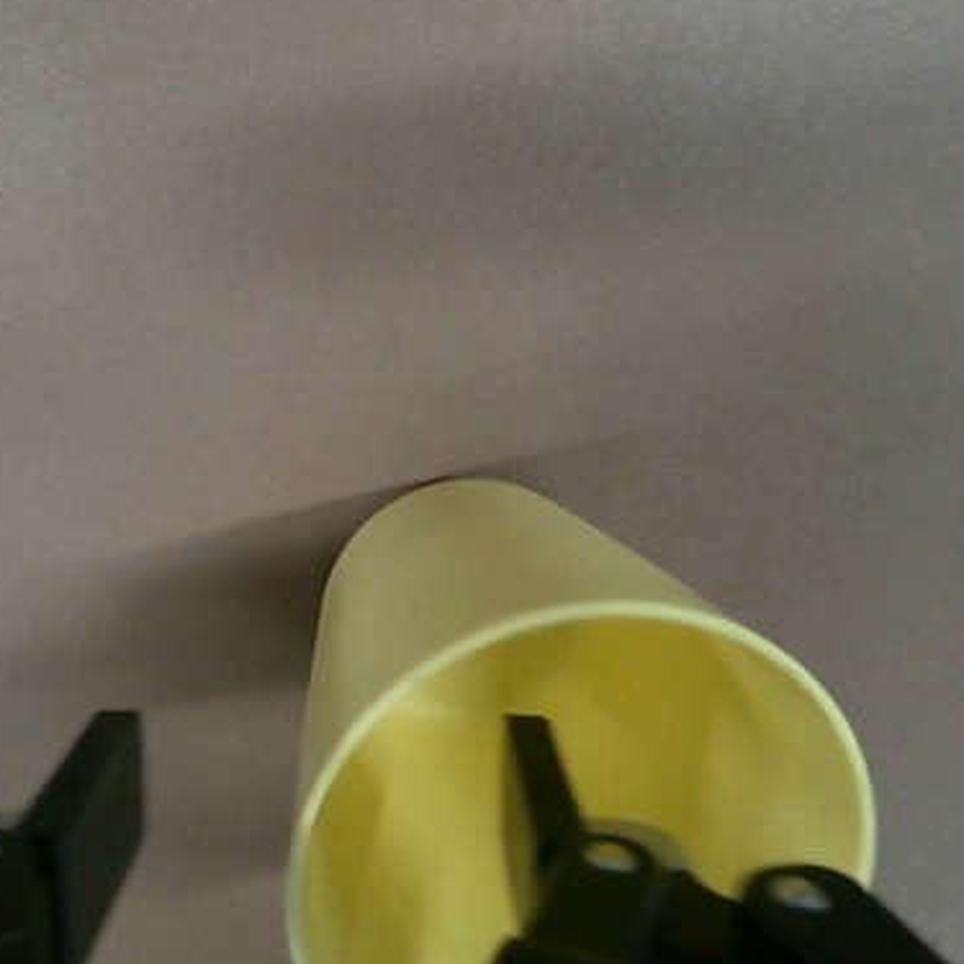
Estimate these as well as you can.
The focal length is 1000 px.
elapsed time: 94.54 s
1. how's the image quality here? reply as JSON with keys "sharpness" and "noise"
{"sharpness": "soft", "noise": "grainy"}
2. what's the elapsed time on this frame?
The elapsed time is 94.54 s.
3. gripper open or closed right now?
The gripper is open.
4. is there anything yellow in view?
Yes, there is.
5. Tell me the sideways offset of the cup near (x=579, y=656) relative to the end effector.
5.1 cm right.
